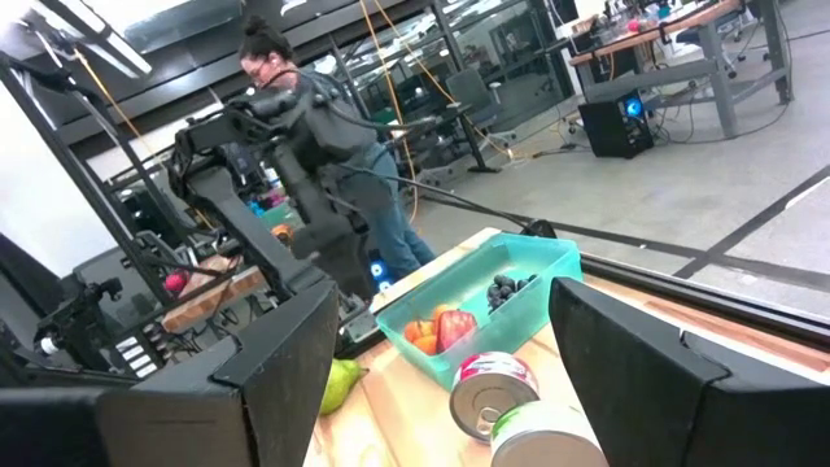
Q1. In this image, how far are the gripper's fingertips from the labelled can at (494, 383)? [cm] Tell me briefly.
A1. My estimate: 30.2 cm.

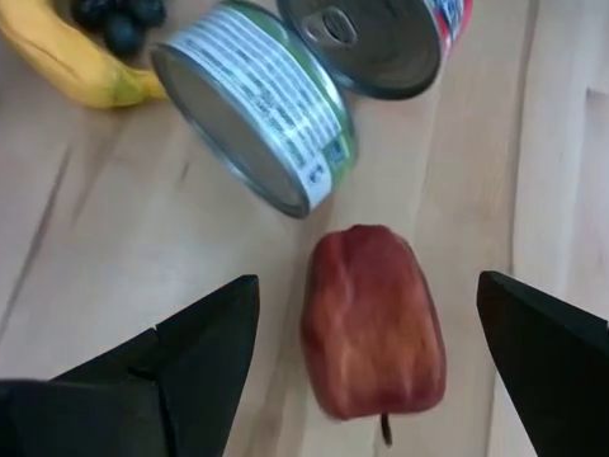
Q2. In this image, how far are the gripper's fingertips from the yellow banana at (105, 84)? [cm] Tell me briefly.
A2. My estimate: 15.9 cm.

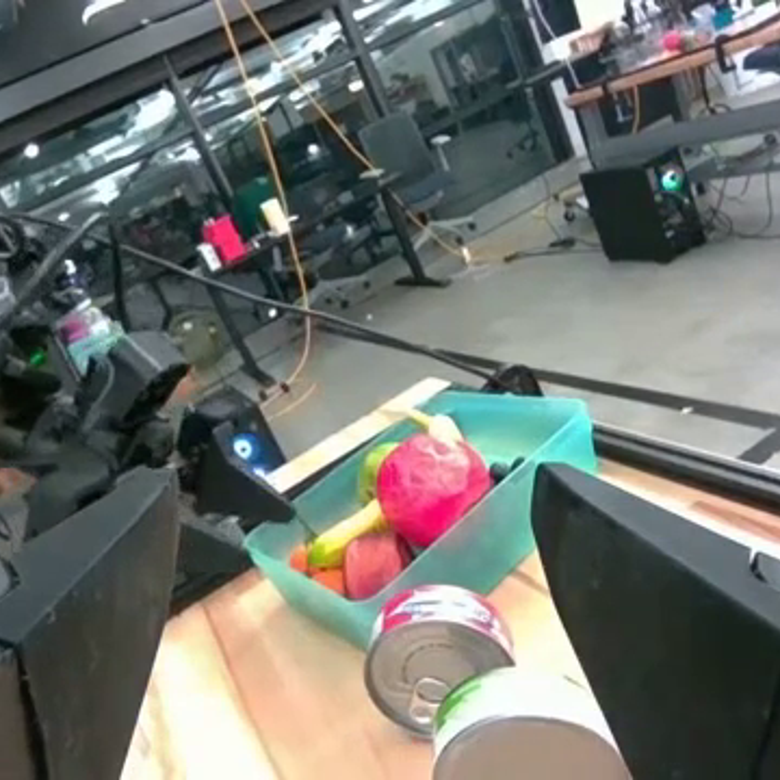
Q3. In this image, how far are the gripper's fingertips from the teal fruit bin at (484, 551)? [cm] Tell me briefly.
A3. My estimate: 41.3 cm.

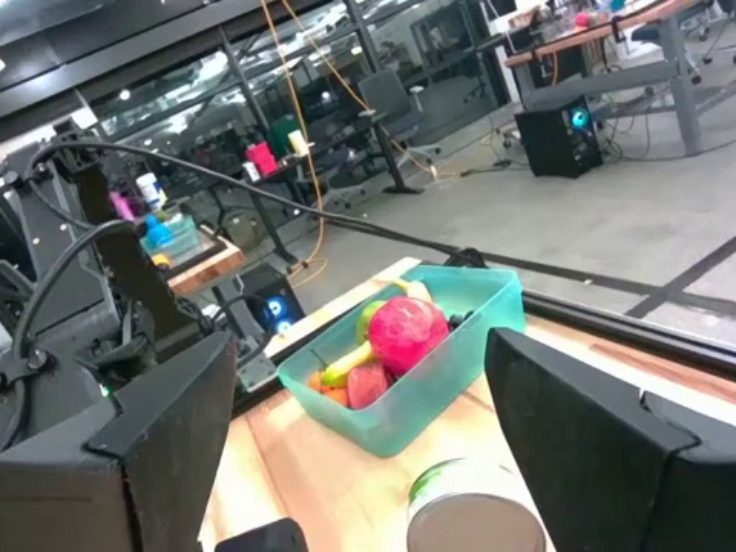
Q4. In this image, how far are the gripper's fingertips from the tuna can? [cm] Tell me briefly.
A4. My estimate: 25.1 cm.

